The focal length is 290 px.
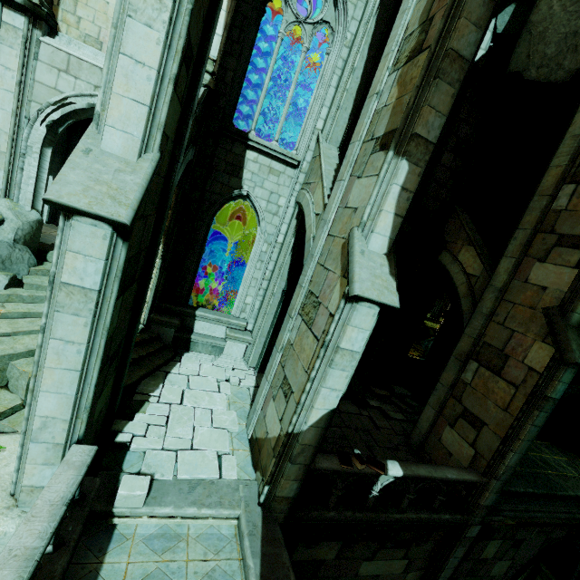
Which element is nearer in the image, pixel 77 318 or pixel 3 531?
pixel 77 318

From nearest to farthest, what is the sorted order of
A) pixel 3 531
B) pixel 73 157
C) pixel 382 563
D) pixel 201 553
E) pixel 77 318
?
pixel 73 157 → pixel 77 318 → pixel 3 531 → pixel 201 553 → pixel 382 563

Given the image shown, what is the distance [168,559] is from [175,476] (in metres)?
1.39

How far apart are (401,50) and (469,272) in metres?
6.93

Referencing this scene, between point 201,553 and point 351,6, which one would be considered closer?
point 201,553

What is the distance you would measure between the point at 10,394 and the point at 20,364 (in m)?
0.73

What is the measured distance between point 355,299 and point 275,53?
28.4ft

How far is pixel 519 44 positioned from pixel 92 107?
1249 centimetres

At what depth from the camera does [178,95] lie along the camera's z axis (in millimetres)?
4605

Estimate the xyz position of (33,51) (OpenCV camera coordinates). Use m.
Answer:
(-6.39, -5.94, 7.21)

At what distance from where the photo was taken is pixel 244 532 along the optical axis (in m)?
5.36

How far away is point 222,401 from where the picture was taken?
28.5ft

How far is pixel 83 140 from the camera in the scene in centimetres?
375

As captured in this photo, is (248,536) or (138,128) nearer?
(138,128)

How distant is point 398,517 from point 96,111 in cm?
992

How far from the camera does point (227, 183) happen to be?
31.3 ft

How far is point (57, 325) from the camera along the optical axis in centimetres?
391

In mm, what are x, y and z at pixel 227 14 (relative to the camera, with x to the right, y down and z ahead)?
(-1707, -7454, 7859)

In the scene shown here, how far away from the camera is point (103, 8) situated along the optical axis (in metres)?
7.62

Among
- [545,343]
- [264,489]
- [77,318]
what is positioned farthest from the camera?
[545,343]

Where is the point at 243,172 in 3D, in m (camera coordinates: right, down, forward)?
(-1.54, -3.88, 9.59)

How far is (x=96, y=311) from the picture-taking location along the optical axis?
4.03 metres

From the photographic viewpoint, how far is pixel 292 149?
14859 millimetres
